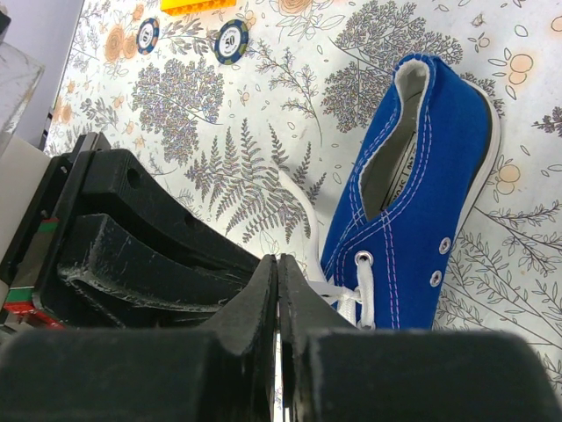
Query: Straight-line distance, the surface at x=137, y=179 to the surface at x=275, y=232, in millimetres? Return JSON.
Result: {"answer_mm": 171}
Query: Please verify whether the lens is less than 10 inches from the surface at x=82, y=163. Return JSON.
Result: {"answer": true}
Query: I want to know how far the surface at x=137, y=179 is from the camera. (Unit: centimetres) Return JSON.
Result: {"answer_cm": 14.0}
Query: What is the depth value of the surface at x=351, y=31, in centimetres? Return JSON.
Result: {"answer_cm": 26.9}
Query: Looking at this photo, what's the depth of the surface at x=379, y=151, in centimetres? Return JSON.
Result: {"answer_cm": 19.0}
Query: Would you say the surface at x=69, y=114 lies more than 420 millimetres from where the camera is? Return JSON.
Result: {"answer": true}
